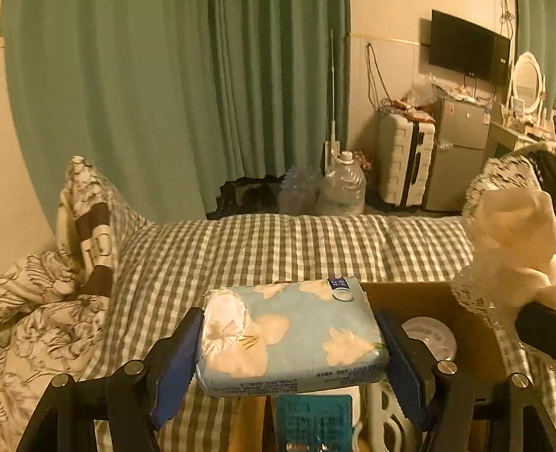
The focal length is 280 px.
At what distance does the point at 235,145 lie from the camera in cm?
199.7

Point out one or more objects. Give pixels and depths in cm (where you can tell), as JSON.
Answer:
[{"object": "tissue pack", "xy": [289, 337], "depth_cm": 9.5}, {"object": "floral duvet", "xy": [8, 337]}, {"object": "grey-and-white checked cover", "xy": [300, 247], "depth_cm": 43.6}, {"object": "clear round container", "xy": [430, 337]}, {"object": "green curtain", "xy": [175, 67], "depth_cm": 107.0}, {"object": "teal blister pack", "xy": [313, 436], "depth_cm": 18.8}]

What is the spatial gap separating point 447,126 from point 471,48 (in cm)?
75.8

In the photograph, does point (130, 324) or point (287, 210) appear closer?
point (130, 324)

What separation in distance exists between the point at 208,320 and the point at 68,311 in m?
0.288

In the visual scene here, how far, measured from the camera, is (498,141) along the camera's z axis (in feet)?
4.814

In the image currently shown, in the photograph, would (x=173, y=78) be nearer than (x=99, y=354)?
No

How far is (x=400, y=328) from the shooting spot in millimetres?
94

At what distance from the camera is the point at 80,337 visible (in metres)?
0.246

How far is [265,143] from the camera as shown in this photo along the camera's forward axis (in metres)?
2.033

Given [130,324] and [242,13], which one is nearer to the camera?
[130,324]

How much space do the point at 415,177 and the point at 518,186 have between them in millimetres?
1700

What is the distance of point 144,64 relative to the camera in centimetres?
83.8

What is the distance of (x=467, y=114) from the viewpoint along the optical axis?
52.27 inches

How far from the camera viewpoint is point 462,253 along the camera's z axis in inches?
14.83

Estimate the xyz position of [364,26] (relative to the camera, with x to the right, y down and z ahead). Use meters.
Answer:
(0.566, -1.364, 1.456)

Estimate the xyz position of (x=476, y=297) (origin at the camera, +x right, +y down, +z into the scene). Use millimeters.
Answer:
(85, 30, 93)

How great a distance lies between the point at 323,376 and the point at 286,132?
2.034 meters
